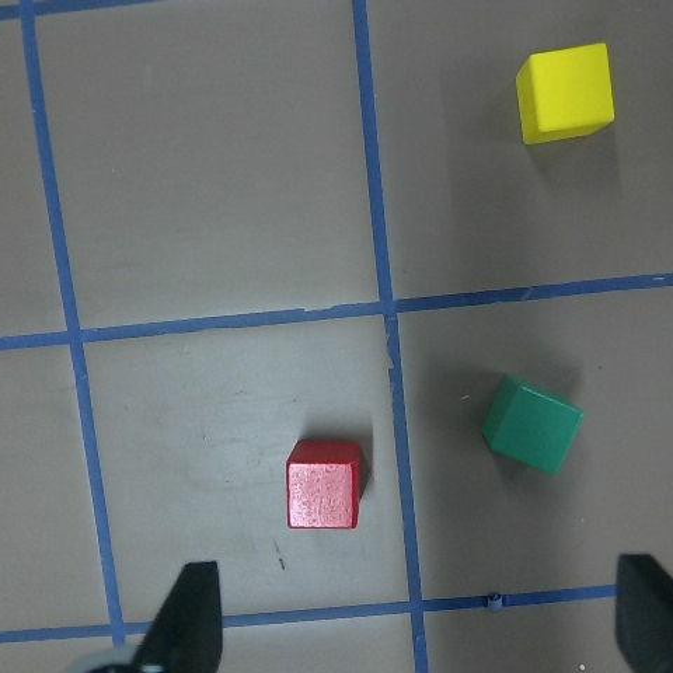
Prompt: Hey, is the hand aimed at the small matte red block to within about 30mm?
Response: Nope

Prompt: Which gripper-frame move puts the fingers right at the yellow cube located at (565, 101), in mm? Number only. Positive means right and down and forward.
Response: [+116, -180, +281]

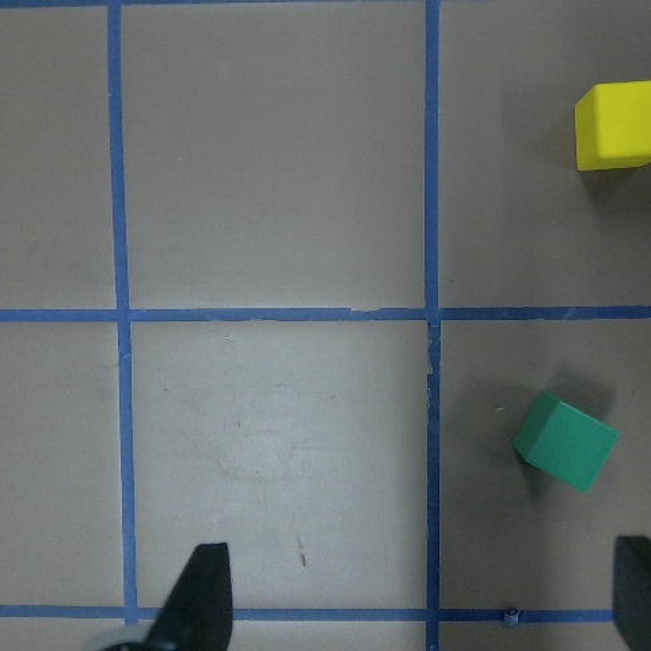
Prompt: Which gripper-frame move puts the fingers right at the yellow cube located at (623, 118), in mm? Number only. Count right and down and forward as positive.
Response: [+156, -167, +283]

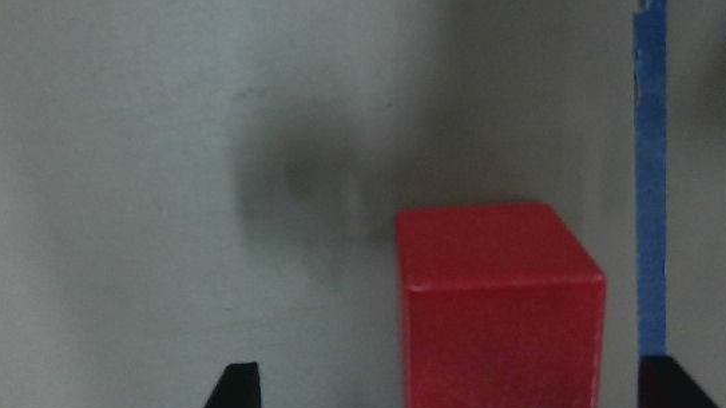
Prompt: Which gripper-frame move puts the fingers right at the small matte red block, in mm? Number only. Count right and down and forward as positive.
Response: [+13, -25, -10]

